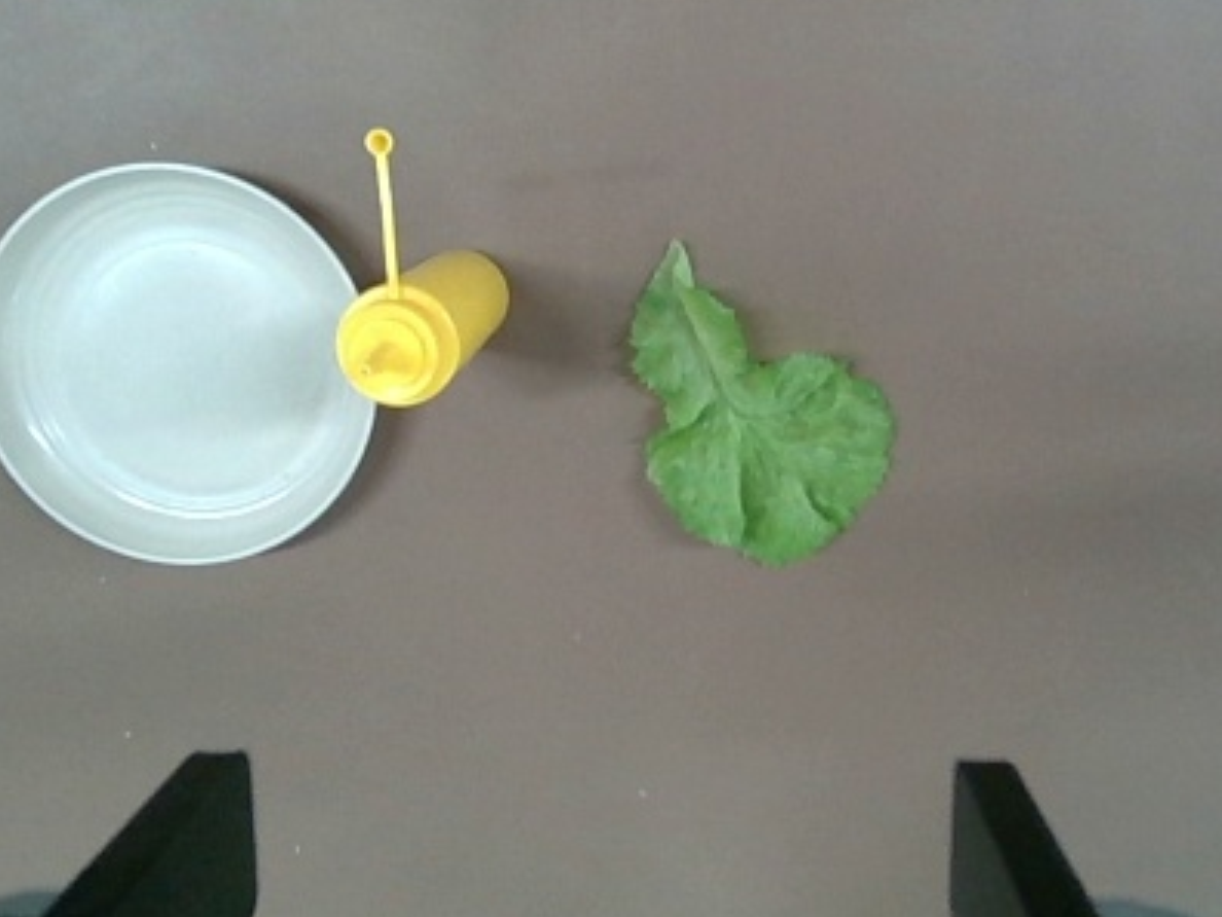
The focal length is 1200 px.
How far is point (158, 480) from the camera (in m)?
0.603
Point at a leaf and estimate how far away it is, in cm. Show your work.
Position in the image: (769, 455)
Edge pixels: (631, 348), (856, 511)
Size in pixels = √((856 - 631)² + (511 - 348)²) = 278 px
Physical size ≈ 14.1 cm
Distance from the camera = focal length · physical size / size in pixels = 1200 · 14.1 / 278 = 60.9 cm
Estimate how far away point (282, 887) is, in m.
0.653
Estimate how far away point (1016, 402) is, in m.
0.604
